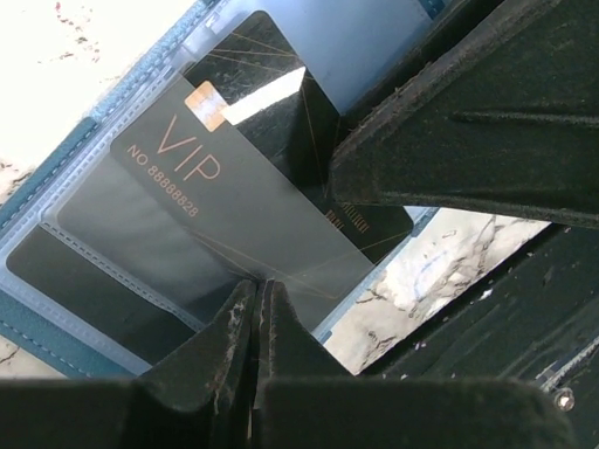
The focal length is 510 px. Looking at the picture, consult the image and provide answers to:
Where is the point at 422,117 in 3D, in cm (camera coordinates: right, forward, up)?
(2.9, 12.0, 2.5)

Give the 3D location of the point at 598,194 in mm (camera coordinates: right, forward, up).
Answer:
(70, 120, 7)

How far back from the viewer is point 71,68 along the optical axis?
127 millimetres

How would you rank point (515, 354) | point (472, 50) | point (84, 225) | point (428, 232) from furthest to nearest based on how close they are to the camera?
1. point (515, 354)
2. point (428, 232)
3. point (84, 225)
4. point (472, 50)

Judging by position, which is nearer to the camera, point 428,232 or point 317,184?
point 317,184

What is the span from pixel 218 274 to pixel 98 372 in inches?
1.72

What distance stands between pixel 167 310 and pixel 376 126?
0.255 feet

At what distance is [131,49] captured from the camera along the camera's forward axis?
0.433ft

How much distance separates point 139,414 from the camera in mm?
34

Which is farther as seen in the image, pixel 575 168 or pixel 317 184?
pixel 317 184

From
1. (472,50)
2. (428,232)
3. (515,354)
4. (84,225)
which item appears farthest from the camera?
(515,354)

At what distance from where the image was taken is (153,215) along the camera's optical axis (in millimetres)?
138

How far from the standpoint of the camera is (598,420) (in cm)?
25.2

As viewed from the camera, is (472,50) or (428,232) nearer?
(472,50)

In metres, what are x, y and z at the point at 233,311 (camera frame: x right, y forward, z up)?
(-0.015, 0.113, -0.020)

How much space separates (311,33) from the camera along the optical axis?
14.6 centimetres

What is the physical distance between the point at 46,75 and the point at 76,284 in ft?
0.180

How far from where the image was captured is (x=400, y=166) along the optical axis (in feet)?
0.418

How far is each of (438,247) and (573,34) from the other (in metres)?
0.097

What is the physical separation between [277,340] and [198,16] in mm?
91

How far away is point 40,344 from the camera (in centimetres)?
13.5

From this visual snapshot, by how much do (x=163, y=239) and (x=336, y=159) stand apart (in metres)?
0.053

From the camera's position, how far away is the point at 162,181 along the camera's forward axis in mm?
137
